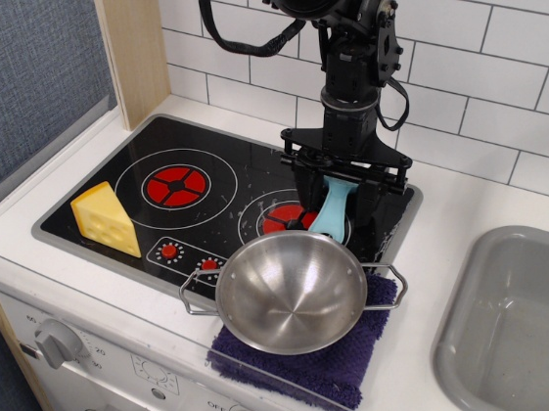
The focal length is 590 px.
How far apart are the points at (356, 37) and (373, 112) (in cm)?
5.8
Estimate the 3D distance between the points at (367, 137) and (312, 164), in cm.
4.7
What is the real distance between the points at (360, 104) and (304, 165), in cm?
7.4
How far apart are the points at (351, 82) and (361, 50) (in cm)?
2.2
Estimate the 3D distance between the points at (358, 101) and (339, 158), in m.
0.05
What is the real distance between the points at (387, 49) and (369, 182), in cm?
9.8
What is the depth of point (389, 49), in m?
0.39
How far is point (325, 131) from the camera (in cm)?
43.7
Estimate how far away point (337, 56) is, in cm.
39.4
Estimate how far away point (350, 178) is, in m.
0.46
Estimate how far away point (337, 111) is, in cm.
41.0
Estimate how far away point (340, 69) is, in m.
0.40
